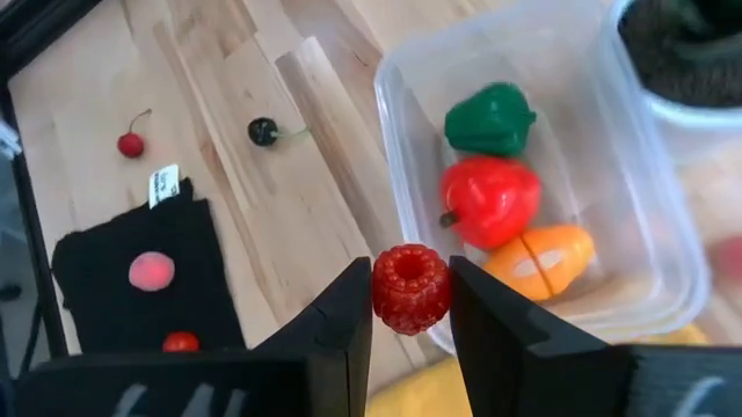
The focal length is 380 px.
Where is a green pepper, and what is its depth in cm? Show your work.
Location: (489, 118)
Edges: (446, 113), (532, 122)
Size in the image = sqrt((532 - 446)^2 + (122 - 113)^2) = 86 px
Real size: about 5.4 cm
Depth = focal length * real size / size in the image = 380 * 5.4 / 86 = 23.9 cm
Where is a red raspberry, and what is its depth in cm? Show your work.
Location: (408, 287)
Edges: (410, 243), (410, 335)
Size in the image = 335 - 243 = 92 px
Real size: about 2.4 cm
Depth = focal length * real size / size in the image = 380 * 2.4 / 92 = 9.9 cm
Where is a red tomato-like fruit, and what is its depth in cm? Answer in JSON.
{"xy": [490, 199], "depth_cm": 21.4}
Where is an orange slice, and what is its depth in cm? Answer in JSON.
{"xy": [537, 260], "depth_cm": 21.7}
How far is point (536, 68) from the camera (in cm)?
24.6
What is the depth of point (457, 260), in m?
0.104
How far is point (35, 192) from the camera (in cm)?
40.9
